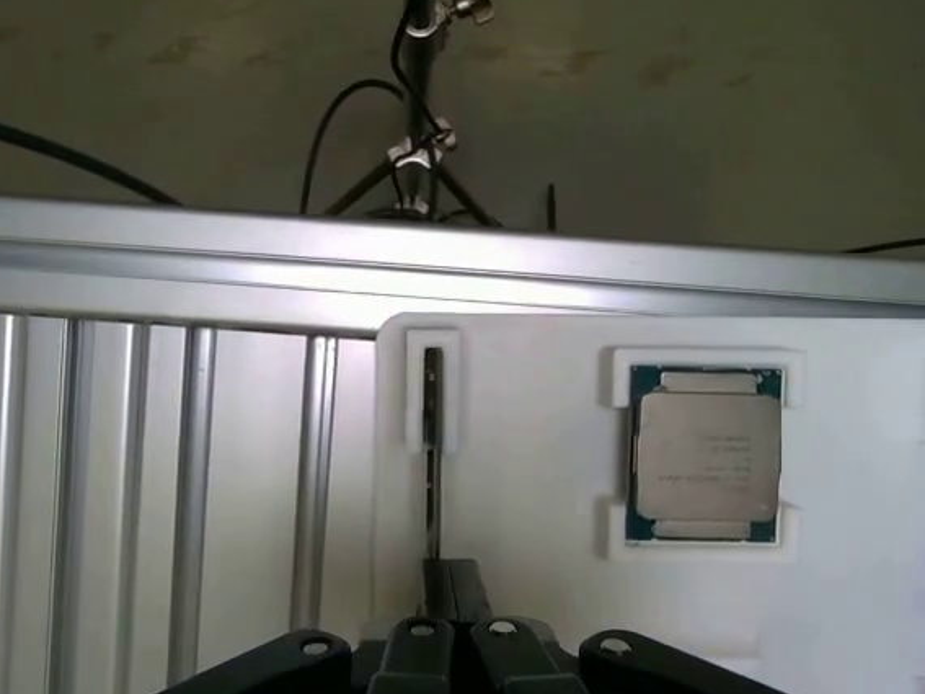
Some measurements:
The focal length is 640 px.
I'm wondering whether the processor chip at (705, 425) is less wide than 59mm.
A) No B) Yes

B)

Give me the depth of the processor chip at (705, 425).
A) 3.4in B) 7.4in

B)

